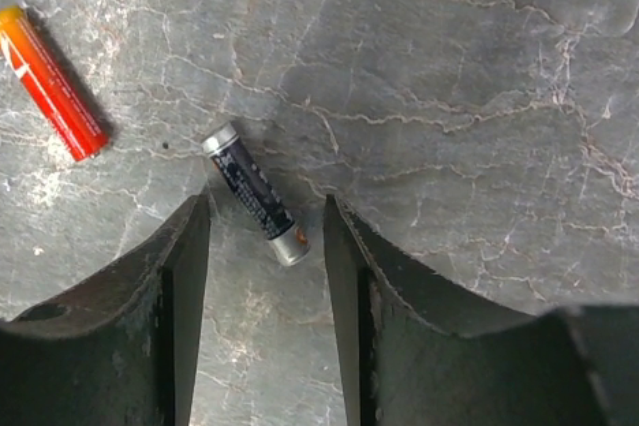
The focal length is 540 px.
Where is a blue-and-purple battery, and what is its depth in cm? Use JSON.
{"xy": [224, 148], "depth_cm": 14.5}
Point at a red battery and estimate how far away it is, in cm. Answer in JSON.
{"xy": [8, 26], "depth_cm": 13.4}
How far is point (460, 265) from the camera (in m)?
0.156
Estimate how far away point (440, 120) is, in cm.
14.6
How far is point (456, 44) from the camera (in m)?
0.142
